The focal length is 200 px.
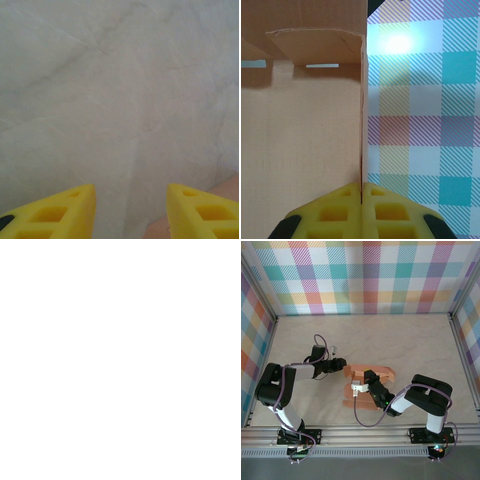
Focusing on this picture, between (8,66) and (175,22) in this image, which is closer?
(8,66)

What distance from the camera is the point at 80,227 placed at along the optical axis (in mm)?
69

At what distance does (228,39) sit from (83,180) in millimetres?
287

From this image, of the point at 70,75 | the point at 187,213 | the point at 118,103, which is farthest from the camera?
the point at 118,103

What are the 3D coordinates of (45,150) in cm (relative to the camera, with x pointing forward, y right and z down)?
(10.3, -3.8, 1.6)

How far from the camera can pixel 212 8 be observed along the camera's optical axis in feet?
0.825

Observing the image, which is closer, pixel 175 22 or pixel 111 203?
pixel 111 203

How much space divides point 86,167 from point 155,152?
0.203ft

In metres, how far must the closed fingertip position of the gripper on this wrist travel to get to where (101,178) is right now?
0.034

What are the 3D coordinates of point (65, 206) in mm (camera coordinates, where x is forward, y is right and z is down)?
(70, -19, 31)

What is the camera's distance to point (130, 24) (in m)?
0.151

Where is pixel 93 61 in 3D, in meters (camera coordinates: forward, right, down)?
(0.127, -0.016, -0.038)

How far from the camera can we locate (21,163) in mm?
96

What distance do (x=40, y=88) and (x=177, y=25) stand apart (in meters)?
0.154

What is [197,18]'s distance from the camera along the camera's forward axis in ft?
0.729

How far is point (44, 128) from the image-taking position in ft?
0.341

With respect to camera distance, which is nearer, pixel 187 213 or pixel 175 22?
pixel 187 213

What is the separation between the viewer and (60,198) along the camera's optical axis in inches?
2.99

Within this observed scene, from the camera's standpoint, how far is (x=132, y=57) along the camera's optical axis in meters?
0.149

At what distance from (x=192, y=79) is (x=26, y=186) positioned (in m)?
0.179

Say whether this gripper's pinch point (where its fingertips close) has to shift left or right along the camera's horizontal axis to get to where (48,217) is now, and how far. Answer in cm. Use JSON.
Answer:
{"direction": "left", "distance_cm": 3.2}

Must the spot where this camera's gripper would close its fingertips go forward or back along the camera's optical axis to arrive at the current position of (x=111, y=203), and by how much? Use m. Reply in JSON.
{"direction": "forward", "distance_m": 0.033}

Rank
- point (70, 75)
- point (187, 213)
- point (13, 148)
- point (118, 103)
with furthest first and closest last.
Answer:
1. point (118, 103)
2. point (70, 75)
3. point (13, 148)
4. point (187, 213)

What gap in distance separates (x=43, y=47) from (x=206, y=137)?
7.10 inches

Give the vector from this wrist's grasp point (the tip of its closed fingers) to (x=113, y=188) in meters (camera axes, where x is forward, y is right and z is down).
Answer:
(0.035, -0.009, 0.009)

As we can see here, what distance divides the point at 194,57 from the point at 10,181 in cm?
20.0

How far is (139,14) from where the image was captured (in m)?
0.159
